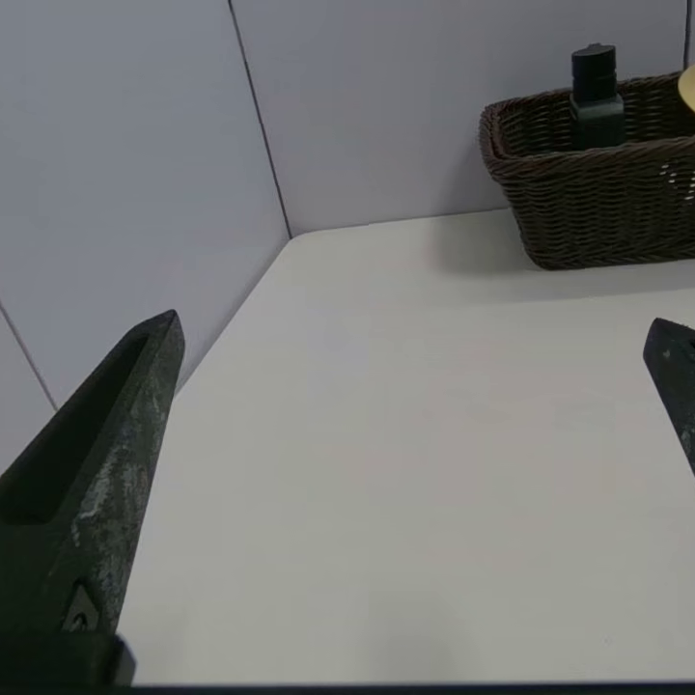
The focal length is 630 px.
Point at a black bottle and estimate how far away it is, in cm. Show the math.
Location: (597, 114)
Edge pixels: (571, 97), (618, 94)
Apparent span = √((618 - 571)² + (97 - 94)²) = 47 px
True span ≈ 3.4 cm
Depth = focal length × true span / apparent span = 630 × 3.4 / 47 = 45.6 cm
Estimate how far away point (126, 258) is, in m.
0.403
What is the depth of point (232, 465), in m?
0.361
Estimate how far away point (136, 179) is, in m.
0.419
